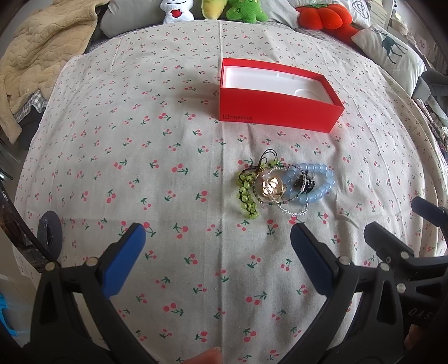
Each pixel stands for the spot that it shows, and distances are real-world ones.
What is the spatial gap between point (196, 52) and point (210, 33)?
8.9 cm

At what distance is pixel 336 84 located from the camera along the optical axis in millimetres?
292

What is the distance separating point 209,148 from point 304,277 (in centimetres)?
17.8

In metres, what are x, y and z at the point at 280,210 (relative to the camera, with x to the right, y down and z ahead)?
(0.068, 0.036, 0.171)

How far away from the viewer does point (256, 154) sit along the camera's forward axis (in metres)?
0.205

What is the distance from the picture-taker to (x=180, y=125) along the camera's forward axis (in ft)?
0.711

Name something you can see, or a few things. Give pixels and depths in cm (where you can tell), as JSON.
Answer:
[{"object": "pale blue bead bracelet", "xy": [321, 184]}, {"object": "beige blanket", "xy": [42, 56]}, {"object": "open red box", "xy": [279, 112], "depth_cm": 20.5}, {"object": "green beaded strand", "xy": [248, 197]}, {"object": "black clip", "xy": [305, 182], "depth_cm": 18.1}]

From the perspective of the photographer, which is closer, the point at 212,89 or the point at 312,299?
the point at 312,299

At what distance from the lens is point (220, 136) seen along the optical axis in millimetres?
213

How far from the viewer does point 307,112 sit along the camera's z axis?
19.7cm

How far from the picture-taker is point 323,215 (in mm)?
165

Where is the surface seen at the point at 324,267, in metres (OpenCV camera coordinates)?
(0.052, 0.043, 0.062)

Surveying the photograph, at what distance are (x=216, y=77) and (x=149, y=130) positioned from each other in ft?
0.520

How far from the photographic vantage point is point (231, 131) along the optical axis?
22.1 cm

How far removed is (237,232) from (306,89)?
0.778 ft

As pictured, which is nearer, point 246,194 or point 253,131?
point 246,194

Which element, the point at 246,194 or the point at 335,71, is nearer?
the point at 246,194

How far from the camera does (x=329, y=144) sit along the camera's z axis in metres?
0.212
